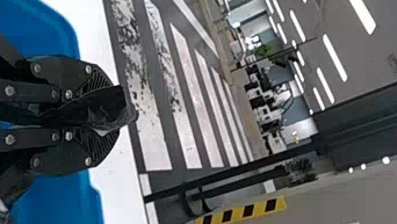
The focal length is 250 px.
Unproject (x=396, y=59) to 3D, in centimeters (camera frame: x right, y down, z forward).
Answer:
(276.1, -73.0, 350.0)

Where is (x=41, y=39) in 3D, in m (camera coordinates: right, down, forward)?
(-0.181, -0.084, 0.288)

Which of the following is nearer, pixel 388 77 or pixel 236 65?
pixel 388 77

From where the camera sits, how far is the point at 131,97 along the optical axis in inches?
79.54

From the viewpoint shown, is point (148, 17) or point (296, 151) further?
point (148, 17)

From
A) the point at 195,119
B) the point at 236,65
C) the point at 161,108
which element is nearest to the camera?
the point at 161,108

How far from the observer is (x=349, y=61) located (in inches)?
207.69

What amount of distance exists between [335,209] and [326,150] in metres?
0.849

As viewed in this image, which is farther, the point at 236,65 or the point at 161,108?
the point at 236,65

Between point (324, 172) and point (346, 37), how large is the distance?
890.7 cm

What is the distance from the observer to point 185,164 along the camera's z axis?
8.140 ft

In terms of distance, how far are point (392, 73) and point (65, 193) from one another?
4.628 metres

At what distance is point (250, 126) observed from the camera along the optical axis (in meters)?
7.405

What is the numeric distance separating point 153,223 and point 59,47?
5.318 feet

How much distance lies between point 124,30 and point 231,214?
75.00 inches

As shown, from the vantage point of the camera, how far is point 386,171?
5.921ft

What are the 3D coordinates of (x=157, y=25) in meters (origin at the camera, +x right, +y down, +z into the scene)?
(-0.529, -1.102, 3.230)

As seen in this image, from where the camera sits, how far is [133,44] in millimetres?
2389

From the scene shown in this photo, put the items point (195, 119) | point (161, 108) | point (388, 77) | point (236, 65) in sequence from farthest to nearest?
point (236, 65), point (388, 77), point (195, 119), point (161, 108)

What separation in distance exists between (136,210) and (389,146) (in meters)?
1.363

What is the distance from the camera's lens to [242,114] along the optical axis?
7115 millimetres

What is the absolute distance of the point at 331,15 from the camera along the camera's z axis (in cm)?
522.9

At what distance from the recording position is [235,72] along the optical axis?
7183 millimetres
